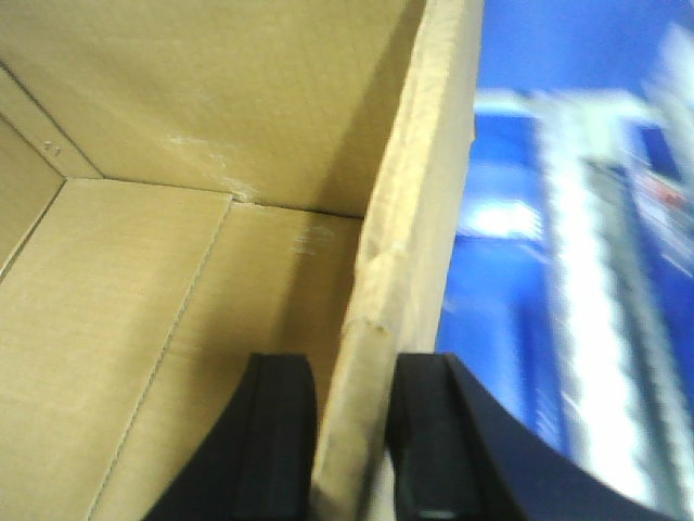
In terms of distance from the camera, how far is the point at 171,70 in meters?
0.279

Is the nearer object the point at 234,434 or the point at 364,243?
the point at 234,434

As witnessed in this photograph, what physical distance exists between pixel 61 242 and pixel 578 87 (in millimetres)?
482

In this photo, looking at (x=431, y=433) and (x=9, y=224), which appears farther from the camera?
(x=9, y=224)

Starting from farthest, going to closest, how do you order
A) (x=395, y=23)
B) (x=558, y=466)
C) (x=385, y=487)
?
(x=395, y=23), (x=385, y=487), (x=558, y=466)

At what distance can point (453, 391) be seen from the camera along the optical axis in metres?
0.095

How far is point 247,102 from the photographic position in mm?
288

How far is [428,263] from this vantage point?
16.0 centimetres

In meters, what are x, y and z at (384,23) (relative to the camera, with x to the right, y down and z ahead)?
(0.015, -0.090, 0.221)

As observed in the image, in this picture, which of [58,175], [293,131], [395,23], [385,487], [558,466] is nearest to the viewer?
[558,466]

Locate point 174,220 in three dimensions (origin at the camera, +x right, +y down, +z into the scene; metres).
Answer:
(-0.120, -0.016, 0.372)

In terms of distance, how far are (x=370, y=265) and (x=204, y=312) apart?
24.2 centimetres

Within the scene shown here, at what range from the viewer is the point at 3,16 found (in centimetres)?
27.1

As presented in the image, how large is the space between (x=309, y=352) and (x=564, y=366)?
0.556ft

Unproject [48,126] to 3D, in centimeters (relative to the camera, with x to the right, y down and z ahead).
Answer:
(-20.0, -7.8, 36.2)

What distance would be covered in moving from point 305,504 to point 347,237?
0.930 ft

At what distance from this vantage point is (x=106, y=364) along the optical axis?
32.2cm

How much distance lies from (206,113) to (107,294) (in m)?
0.136

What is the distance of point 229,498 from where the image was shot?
0.232 feet

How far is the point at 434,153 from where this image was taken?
13.5 cm

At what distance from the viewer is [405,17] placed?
21.6 cm

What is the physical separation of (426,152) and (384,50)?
12.5 centimetres

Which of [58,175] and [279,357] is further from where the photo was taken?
[58,175]
